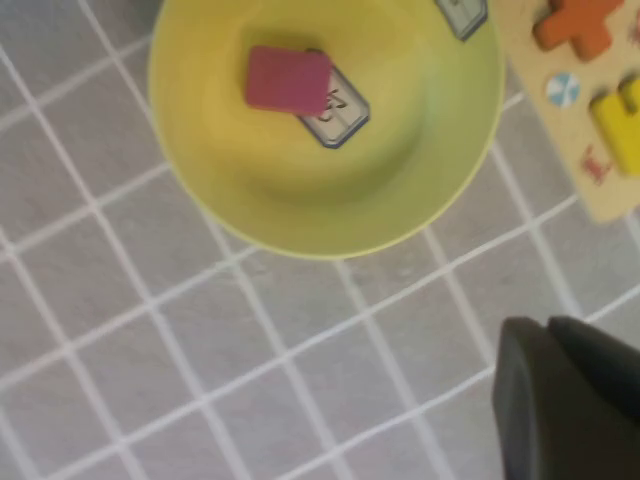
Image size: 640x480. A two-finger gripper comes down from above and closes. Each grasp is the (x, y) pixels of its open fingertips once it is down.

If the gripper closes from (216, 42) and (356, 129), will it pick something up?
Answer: No

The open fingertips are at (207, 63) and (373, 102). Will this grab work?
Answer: No

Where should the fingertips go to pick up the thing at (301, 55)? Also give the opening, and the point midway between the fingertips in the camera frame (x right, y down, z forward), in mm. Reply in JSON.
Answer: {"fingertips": [[282, 141], [293, 25]], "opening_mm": 46, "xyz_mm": [-10, -66, 244]}

